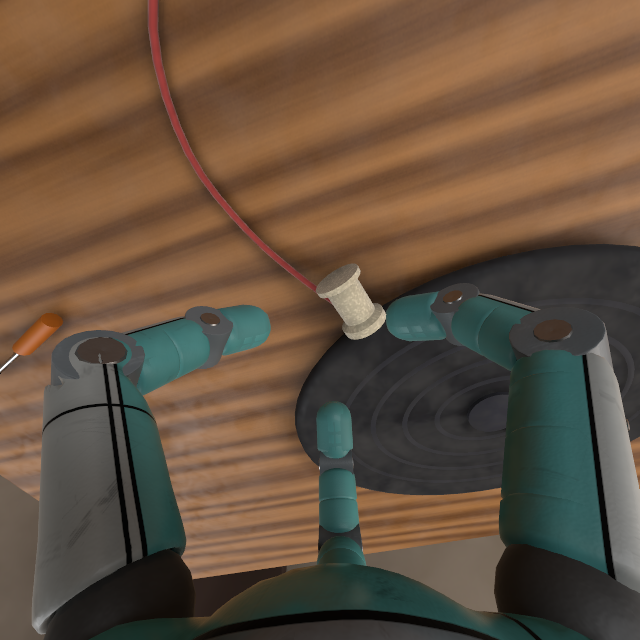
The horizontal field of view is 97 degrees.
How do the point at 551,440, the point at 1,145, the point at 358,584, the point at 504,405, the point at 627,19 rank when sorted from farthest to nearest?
the point at 504,405, the point at 1,145, the point at 627,19, the point at 551,440, the point at 358,584

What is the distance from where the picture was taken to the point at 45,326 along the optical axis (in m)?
0.282

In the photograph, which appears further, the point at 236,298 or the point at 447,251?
the point at 236,298

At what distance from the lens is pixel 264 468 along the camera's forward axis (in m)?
0.424

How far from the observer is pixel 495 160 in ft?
0.736

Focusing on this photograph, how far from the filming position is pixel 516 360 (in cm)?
7.2

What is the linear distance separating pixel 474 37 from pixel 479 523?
0.664 metres

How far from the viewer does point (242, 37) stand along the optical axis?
190 millimetres

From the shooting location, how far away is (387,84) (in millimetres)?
201

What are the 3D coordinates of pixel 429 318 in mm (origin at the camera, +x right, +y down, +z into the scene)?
(39, -1, 100)

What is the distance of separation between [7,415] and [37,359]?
127mm

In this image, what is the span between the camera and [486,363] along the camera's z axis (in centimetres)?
29.0

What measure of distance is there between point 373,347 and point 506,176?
0.185 meters

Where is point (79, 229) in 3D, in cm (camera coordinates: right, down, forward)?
(-21.8, -8.2, 25.2)

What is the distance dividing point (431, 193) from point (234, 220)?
170 millimetres

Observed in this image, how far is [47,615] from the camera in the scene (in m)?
0.037

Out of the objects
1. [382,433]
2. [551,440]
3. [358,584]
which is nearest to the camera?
[358,584]

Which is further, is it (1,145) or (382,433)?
(382,433)

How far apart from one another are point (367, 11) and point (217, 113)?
0.121 m

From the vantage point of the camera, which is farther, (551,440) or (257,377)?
(257,377)

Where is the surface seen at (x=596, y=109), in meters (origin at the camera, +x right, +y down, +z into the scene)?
(0.207, -0.157, 0.208)

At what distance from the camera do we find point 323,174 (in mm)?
230

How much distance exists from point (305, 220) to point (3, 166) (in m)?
0.250
